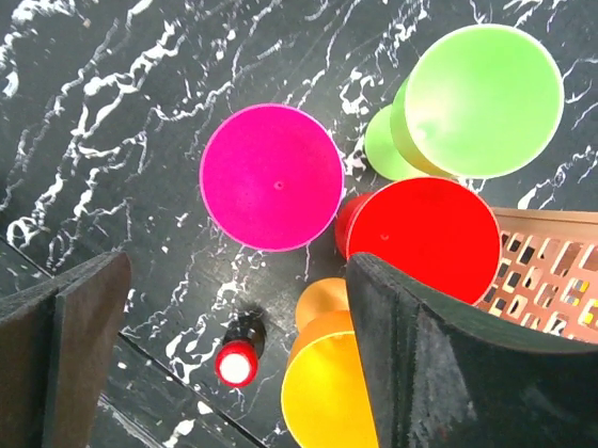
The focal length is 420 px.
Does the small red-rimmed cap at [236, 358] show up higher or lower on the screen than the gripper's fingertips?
lower
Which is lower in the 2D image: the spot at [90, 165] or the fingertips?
the fingertips
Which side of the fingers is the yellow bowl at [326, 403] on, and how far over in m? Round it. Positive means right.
0.06
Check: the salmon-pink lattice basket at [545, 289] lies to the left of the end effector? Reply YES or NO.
NO
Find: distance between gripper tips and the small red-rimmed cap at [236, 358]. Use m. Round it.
0.21
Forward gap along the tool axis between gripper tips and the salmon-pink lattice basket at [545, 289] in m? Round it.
0.04
